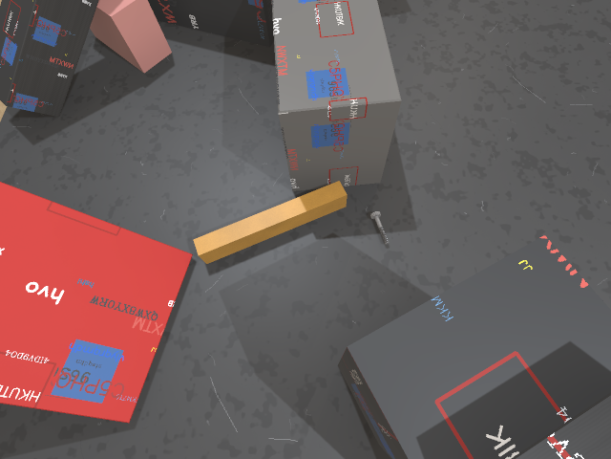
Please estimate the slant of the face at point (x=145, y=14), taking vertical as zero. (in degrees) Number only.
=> 0
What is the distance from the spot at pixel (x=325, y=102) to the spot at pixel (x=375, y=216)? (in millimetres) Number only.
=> 95
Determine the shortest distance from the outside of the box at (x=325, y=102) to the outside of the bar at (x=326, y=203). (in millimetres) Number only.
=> 5
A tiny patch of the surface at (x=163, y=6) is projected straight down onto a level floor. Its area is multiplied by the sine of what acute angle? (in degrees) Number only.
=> 0
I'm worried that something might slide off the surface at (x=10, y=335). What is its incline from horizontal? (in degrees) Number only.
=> 36
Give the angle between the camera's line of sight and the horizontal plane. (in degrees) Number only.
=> 66
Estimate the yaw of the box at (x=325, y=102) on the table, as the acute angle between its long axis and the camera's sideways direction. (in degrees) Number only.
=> 86
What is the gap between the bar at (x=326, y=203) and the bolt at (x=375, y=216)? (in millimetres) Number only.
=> 19
